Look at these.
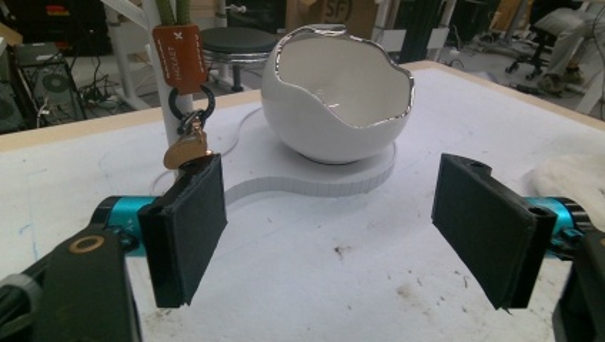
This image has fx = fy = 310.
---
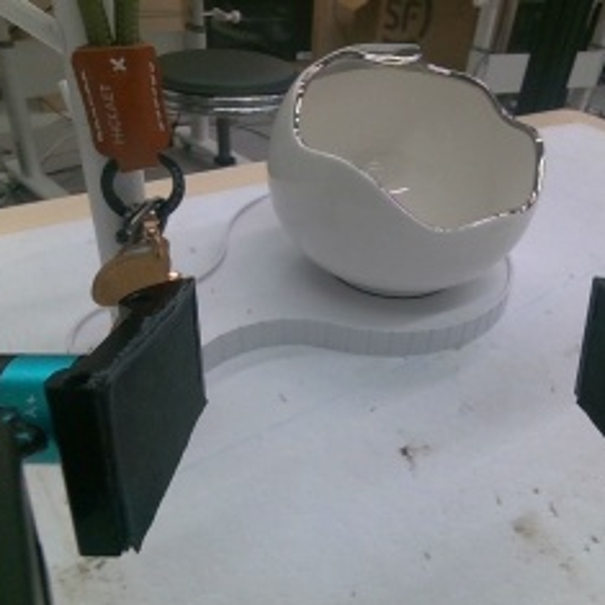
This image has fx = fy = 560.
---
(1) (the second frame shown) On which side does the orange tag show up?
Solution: Left
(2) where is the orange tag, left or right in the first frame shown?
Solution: Left
